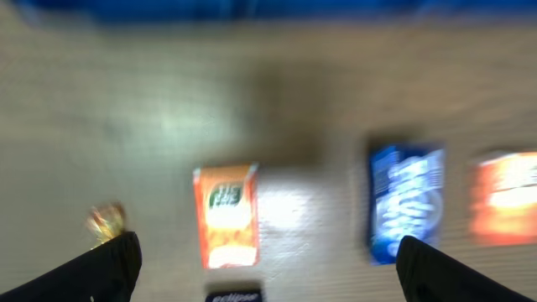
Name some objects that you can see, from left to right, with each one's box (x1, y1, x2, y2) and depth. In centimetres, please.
gold wrapped candy: [86, 201, 125, 247]; 17.6 cm
orange snack packet: [194, 164, 259, 268]; 17.2 cm
blue snack packet: [368, 144, 444, 265]; 16.2 cm
orange snack packet: [471, 152, 537, 246]; 19.6 cm

